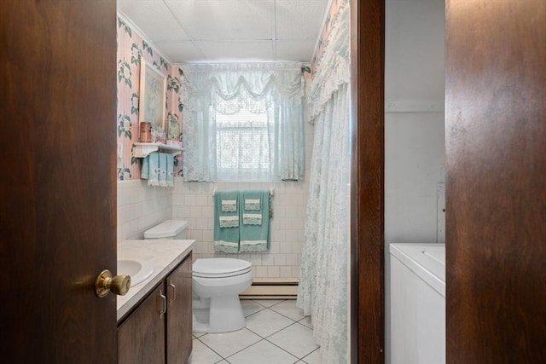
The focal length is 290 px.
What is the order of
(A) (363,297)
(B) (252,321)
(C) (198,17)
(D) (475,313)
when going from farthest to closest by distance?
1. (B) (252,321)
2. (C) (198,17)
3. (A) (363,297)
4. (D) (475,313)

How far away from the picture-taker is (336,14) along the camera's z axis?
65.6 inches

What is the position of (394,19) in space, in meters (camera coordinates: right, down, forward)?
(0.52, -0.69, 1.23)

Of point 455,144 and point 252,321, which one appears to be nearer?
point 455,144

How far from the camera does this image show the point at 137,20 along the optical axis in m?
2.13

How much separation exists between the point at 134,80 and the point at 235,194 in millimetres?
1334

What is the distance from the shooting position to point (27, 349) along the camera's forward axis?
49 centimetres

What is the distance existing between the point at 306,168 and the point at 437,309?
2209mm

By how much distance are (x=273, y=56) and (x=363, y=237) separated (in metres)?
2.18

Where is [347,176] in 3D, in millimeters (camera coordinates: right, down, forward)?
(399, -32, 1545)

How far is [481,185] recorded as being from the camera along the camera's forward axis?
0.40m

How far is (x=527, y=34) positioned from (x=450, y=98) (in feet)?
0.53

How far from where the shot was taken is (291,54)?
8.89 ft

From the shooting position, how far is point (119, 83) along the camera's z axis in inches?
79.7

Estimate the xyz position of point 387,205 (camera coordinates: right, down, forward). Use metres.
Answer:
(0.49, 0.10, 1.23)

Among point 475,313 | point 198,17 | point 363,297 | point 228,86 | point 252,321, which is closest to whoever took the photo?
point 475,313

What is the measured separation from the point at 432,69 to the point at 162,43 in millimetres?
2176

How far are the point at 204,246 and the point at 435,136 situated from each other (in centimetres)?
240

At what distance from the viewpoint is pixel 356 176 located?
1.18m

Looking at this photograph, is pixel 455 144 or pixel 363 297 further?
pixel 363 297

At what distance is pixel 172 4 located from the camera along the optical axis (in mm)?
1928

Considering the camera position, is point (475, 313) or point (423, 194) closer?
point (475, 313)

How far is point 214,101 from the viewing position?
293 cm
